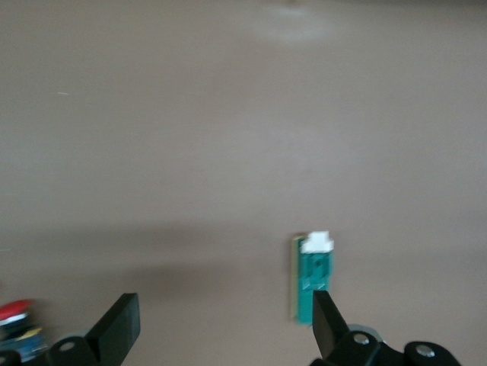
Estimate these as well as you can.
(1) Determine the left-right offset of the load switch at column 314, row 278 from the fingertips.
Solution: 0.103 m to the right
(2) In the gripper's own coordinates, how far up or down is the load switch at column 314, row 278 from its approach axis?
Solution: 0.084 m down
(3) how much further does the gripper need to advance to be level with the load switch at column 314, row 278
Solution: 0.230 m
